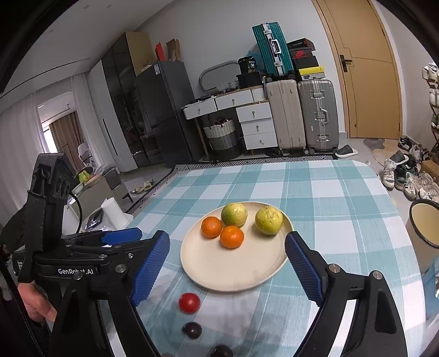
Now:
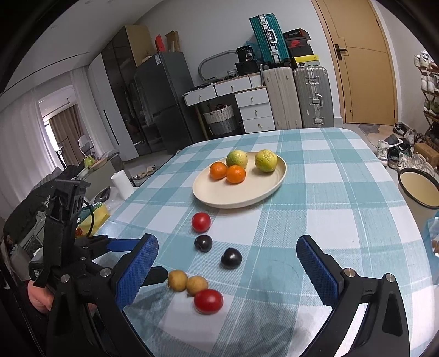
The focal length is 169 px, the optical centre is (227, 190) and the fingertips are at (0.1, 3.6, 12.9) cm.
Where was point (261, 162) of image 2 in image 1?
[262, 224]
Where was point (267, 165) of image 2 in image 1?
[270, 229]
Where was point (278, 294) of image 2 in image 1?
out of view
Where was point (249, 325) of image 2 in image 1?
out of view
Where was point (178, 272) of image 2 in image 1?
out of view
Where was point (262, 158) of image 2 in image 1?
[264, 220]
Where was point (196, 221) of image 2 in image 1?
[184, 302]
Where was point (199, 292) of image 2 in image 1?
out of view
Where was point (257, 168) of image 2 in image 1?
[258, 228]
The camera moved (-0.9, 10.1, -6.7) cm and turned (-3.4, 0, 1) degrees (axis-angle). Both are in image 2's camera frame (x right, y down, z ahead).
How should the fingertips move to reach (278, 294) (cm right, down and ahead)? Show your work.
Same point in image 1: out of view, so can't triangulate
Depth by eye ~ 16.0 cm
Right of the camera ~ 5.9 cm
Down from the camera ~ 11.9 cm
Offset = (right, down, depth) - fingertips = (5.9, 11.9, 16.0) - (0.1, 3.6, 12.9) = (5.8, 8.3, 3.1) cm
Between the fingers? no
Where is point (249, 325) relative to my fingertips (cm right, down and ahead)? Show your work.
Same point in image 1: out of view, so can't triangulate
Depth by eye ~ 13.7 cm
Right of the camera ~ 2.3 cm
Down from the camera ~ 14.5 cm
Offset = (right, down, depth) - fingertips = (2.3, 14.5, 13.7) - (0.1, 3.6, 12.9) = (2.2, 10.9, 0.8) cm
Between the fingers? no
